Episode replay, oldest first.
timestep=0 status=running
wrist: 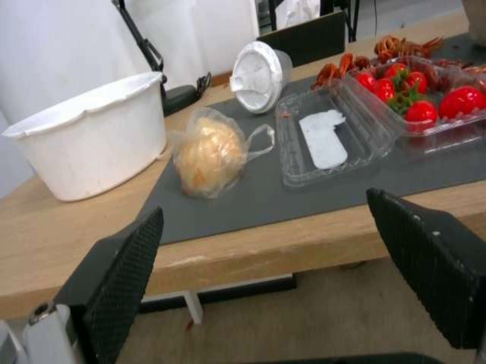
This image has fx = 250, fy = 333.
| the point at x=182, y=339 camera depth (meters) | 1.12 |
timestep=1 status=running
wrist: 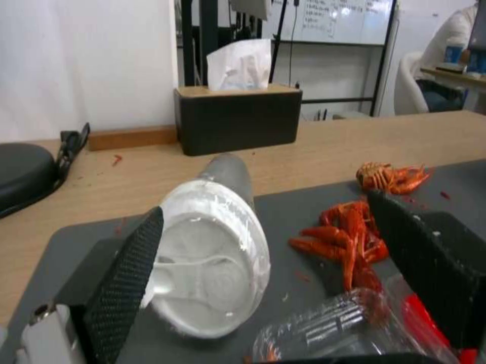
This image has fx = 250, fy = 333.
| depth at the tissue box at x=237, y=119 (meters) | 0.44 |
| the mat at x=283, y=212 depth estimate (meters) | 0.32 |
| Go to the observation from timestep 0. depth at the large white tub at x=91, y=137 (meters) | 0.32 |
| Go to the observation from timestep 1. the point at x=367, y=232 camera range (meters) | 0.25 |
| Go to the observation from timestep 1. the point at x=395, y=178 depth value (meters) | 0.36 |
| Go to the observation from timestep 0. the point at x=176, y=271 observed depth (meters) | 0.21 |
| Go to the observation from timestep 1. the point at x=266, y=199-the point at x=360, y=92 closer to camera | point at x=266, y=199 |
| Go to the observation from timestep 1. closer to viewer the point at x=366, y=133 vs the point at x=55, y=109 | point at x=55, y=109 |
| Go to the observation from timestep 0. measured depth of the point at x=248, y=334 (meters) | 1.05 |
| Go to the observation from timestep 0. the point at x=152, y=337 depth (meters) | 1.17 |
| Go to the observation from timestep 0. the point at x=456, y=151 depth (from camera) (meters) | 0.22 |
